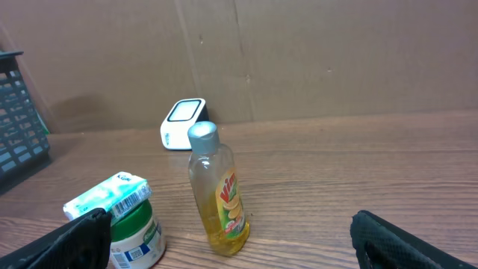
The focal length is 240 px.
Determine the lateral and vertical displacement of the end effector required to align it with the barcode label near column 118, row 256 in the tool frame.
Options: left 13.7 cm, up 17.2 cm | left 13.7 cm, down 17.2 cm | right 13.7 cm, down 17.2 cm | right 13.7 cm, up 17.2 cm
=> left 13.7 cm, down 17.2 cm
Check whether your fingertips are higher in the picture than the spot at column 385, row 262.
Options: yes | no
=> yes
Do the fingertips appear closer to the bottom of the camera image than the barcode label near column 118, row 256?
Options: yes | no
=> no
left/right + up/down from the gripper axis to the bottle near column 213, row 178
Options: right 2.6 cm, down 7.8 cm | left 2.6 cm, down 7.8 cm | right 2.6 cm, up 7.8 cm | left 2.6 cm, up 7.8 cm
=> left 2.6 cm, down 7.8 cm
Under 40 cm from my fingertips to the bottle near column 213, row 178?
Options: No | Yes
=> Yes
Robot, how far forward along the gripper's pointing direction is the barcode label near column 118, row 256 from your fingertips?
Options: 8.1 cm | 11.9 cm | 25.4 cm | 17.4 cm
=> 11.9 cm
